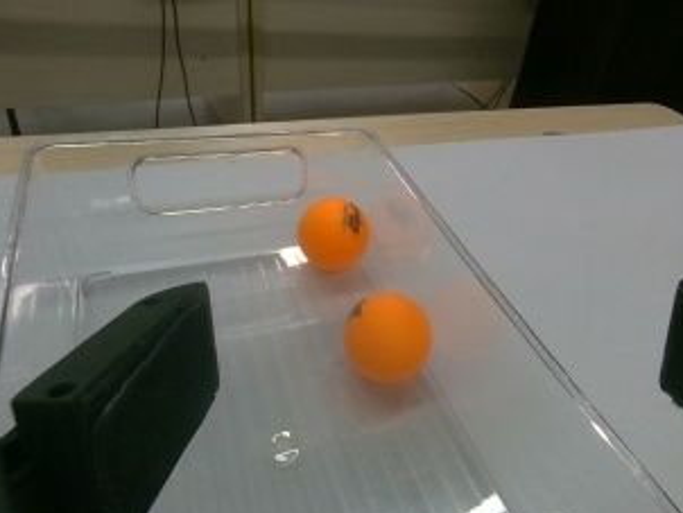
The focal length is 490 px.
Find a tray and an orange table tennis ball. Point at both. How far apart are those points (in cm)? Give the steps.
Tray: at (473, 453), depth ≈ 21.6 cm
Orange table tennis ball: at (387, 337), depth ≈ 20.9 cm
Gap across the image ≈ 6.4 cm
Depth gap = 21.6 - 20.9 = 0.7 cm
Straight-line distance = √(gap across the image² + depth gap²) = √(6.4² + 0.7²) = 6.4 cm
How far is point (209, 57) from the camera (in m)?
1.34
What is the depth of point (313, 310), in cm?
26.5
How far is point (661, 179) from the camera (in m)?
0.45
